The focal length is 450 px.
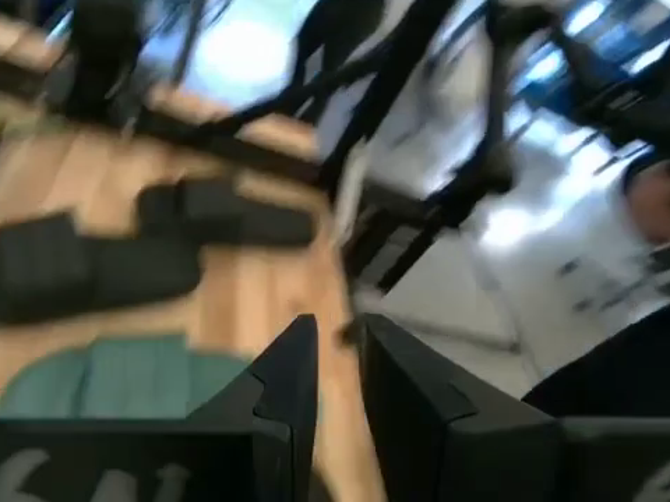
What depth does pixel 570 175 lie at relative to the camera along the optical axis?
4.295m

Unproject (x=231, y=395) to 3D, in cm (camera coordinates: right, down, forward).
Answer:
(-1.5, 2.1, 6.4)

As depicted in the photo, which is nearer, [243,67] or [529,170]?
[243,67]

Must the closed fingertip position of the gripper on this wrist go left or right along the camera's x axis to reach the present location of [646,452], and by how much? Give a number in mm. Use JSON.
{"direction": "right", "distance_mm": 22}

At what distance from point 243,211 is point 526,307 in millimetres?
2380

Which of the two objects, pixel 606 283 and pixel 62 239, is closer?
pixel 62 239

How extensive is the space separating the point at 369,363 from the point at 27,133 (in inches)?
23.55

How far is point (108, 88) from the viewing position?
0.565 m

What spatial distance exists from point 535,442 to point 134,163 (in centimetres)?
62.2

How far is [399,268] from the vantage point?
91.1 cm

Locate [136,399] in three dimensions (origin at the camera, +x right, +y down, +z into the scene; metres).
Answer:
(-0.145, 0.109, 0.317)

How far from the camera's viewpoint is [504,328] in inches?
92.07

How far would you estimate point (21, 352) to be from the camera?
1.164 ft

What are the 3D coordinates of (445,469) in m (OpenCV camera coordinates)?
(0.015, 0.029, 0.062)

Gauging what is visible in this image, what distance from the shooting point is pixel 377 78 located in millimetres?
630

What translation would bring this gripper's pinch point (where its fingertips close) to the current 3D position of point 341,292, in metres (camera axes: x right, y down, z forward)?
(0.006, 0.035, 0.495)

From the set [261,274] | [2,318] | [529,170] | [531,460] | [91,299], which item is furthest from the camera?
[529,170]

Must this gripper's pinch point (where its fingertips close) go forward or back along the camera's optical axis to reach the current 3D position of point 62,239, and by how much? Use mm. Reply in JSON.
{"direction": "forward", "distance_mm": 267}

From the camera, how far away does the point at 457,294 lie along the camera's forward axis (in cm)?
235.7

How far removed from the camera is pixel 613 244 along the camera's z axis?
3.820 metres

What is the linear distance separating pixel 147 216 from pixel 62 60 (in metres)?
0.340

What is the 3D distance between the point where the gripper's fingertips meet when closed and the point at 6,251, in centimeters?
37.1

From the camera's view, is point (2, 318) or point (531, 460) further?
point (2, 318)

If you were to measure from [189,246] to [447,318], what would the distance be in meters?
1.851

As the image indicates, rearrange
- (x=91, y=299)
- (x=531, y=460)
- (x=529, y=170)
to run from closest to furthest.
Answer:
1. (x=531, y=460)
2. (x=91, y=299)
3. (x=529, y=170)

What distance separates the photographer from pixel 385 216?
803 millimetres

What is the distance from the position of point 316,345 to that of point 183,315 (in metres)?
0.400
